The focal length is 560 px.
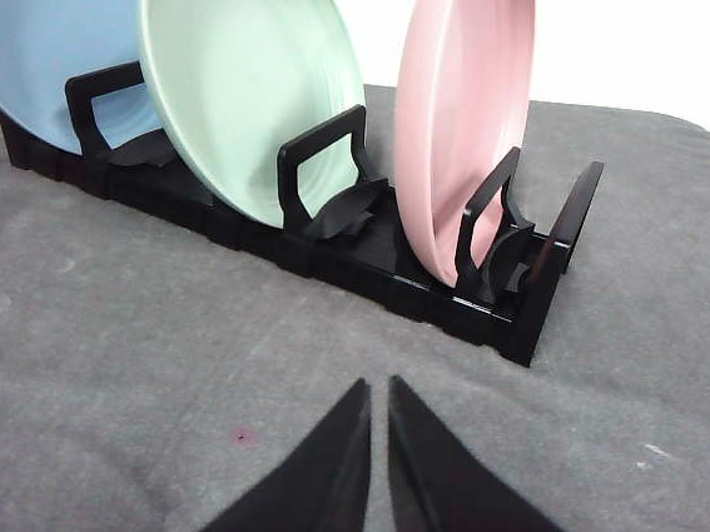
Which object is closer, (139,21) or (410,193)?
(410,193)

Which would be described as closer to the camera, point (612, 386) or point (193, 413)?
point (193, 413)

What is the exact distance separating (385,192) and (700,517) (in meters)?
0.276

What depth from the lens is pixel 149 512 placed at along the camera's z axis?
21.7 cm

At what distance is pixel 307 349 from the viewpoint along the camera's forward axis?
0.301 m

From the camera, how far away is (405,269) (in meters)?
0.329

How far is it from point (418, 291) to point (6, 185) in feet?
0.995

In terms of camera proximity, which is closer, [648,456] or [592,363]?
[648,456]

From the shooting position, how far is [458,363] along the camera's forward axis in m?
0.303

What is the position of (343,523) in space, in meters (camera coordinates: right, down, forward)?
(-0.002, 0.038, 0.083)

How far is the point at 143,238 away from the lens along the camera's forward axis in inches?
14.67

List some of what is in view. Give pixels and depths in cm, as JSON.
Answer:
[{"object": "pink plate", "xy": [461, 124], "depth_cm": 35.6}]

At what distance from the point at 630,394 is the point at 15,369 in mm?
303

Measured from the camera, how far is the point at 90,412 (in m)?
0.253

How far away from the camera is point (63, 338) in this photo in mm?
291

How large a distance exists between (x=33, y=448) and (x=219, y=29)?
257 millimetres

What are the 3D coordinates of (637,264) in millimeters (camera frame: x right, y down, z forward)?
(204, -1, 403)

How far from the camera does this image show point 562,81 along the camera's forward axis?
0.680 m
